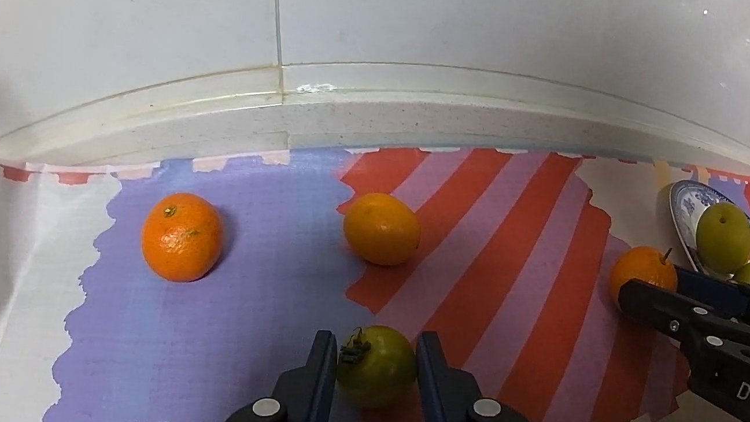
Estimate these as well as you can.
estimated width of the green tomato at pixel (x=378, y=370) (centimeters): 2.8
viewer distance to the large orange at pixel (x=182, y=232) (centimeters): 13.5
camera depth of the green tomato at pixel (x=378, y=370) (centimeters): 10.9
